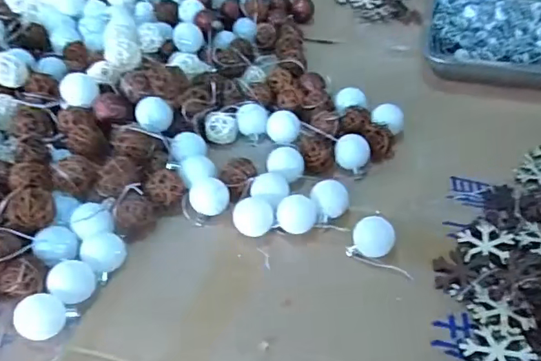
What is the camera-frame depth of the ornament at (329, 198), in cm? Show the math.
Opposite edges: (328, 179), (328, 221)
Physical span across the line of sight ≈ 4.3 cm
Span in pixels = 221 − 179 = 42 px
Focal length ≈ 490 px
Depth = focal length × physical span ÷ span in pixels = 490 × 4.3 ÷ 42 = 50.2 cm
